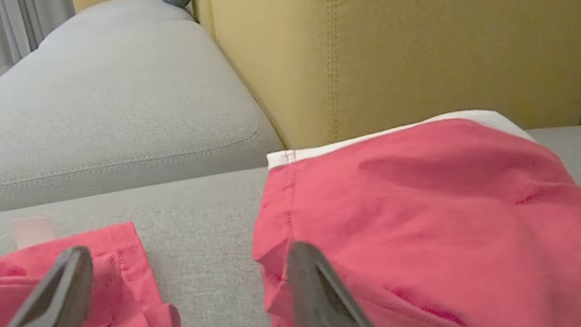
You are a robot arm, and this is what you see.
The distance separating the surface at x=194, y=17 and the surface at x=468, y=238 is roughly 179 centimeters.
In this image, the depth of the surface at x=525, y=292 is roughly 17 centimeters.
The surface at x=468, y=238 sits 20 centimeters from the camera.
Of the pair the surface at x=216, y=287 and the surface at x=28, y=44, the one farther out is the surface at x=28, y=44.
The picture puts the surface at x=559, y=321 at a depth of 17 centimeters.
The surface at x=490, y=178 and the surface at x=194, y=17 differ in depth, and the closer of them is the surface at x=490, y=178.
